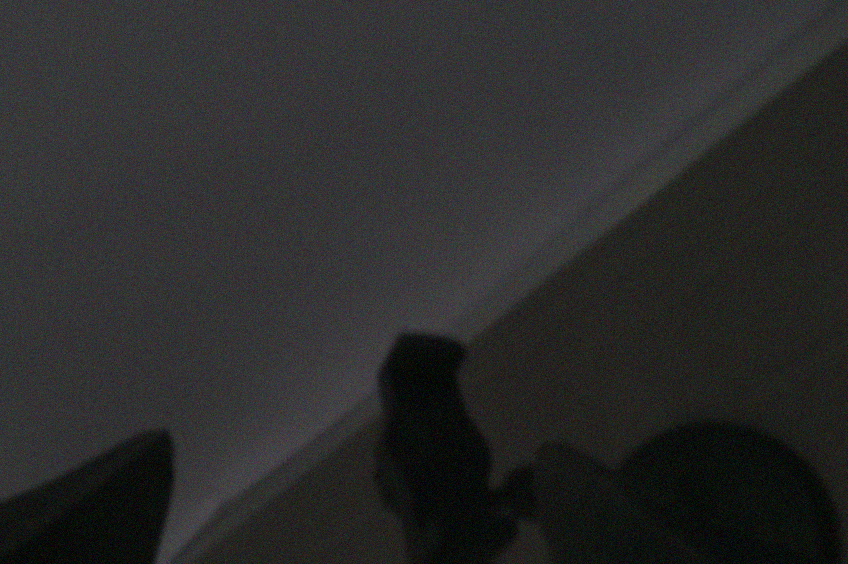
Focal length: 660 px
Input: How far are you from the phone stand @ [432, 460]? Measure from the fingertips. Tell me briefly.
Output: Straight-line range from the fingertips to the phone stand @ [432, 460]: 5.4cm.
